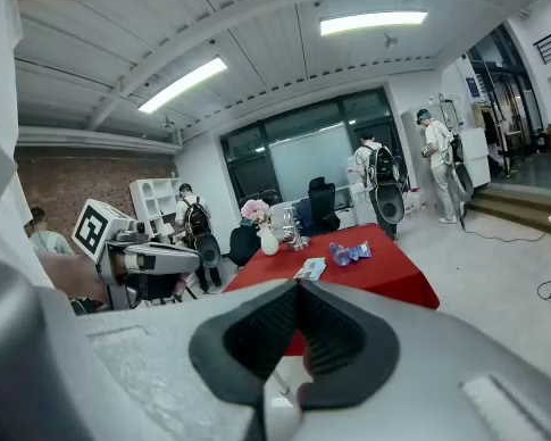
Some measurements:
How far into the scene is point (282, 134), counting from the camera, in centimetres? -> 324.7
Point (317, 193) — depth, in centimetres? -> 248.1
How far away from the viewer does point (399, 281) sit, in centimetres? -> 47.2
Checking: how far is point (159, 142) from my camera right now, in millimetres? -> 2665
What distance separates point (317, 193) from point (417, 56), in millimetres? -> 3302
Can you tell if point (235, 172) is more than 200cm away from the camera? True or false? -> True.
